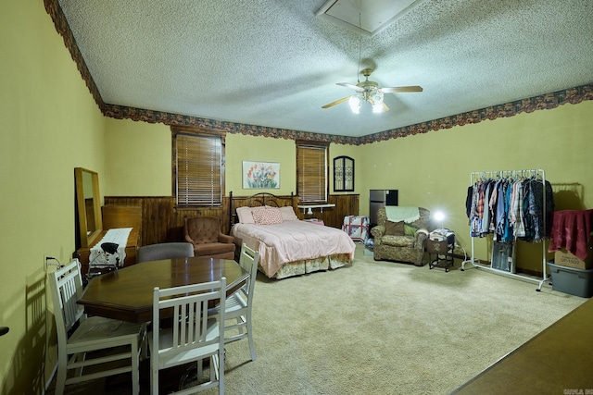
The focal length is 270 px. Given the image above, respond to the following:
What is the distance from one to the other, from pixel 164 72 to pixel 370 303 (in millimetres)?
3682

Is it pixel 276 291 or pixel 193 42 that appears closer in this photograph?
pixel 193 42

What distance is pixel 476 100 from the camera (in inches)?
166

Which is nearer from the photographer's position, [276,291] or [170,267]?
[170,267]

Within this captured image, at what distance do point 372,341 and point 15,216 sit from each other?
268cm

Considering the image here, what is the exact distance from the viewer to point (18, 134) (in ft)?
4.86

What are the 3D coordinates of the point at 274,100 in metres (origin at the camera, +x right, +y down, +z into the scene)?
(-0.34, -1.50, 4.17)

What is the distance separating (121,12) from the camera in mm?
2137

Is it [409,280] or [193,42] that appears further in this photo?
[409,280]

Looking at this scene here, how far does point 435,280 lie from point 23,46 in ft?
15.9

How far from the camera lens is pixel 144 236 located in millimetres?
4820

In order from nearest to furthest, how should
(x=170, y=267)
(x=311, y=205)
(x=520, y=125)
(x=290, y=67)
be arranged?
(x=170, y=267) → (x=290, y=67) → (x=520, y=125) → (x=311, y=205)

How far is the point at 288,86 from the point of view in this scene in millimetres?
3605

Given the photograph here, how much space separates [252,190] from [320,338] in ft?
12.6

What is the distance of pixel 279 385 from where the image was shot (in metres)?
1.91

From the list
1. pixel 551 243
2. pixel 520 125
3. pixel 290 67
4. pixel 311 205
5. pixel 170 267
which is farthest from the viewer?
pixel 311 205

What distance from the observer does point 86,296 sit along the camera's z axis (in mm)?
1684

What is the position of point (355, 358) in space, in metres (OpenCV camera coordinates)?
(0.48, 1.31, 2.20)

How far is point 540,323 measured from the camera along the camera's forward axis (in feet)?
8.92

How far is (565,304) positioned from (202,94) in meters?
5.33

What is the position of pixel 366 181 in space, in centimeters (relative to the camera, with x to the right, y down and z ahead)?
(185, -42, 713)

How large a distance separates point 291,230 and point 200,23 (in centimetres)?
322

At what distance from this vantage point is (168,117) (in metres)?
4.97
